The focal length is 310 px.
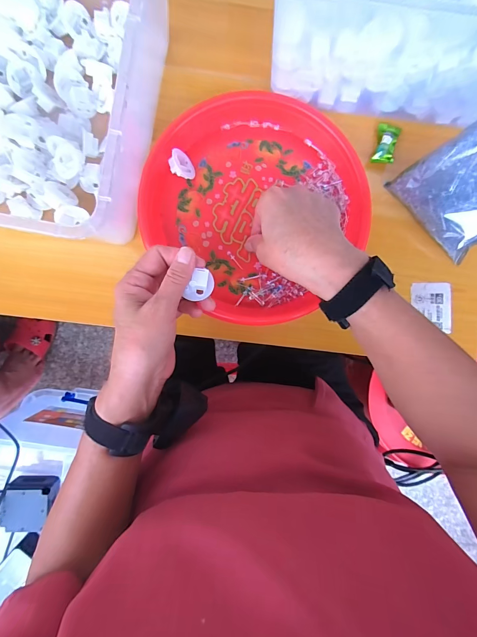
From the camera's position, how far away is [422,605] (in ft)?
0.533

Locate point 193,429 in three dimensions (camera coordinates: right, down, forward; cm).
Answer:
(-4.5, 11.2, 30.9)

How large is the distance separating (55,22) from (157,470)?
0.476m

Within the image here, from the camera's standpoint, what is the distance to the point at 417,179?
1.066ft

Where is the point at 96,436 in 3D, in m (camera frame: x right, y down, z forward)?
(-0.115, 0.095, 0.248)

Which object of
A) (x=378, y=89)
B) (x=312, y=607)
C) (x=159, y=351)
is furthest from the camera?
(x=378, y=89)

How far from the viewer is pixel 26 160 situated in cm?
31.0

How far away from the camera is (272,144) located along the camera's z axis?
1.140ft

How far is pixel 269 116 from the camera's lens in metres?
0.344

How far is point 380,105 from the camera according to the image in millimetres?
343

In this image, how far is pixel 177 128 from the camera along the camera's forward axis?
32.2 centimetres

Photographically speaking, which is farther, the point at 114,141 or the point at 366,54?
the point at 366,54

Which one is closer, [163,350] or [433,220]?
[163,350]

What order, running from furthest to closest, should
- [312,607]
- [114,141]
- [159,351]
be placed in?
[159,351] > [114,141] > [312,607]

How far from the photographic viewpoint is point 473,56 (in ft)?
0.858

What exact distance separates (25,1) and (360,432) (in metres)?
0.585

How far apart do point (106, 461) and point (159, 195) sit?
261mm

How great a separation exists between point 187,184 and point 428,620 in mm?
388

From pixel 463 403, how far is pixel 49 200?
1.375ft

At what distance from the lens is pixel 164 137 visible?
319 millimetres

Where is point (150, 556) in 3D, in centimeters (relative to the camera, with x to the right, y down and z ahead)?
(-6.0, 16.3, 21.1)

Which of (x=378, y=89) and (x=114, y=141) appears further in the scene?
(x=378, y=89)

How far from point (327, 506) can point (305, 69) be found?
0.387m
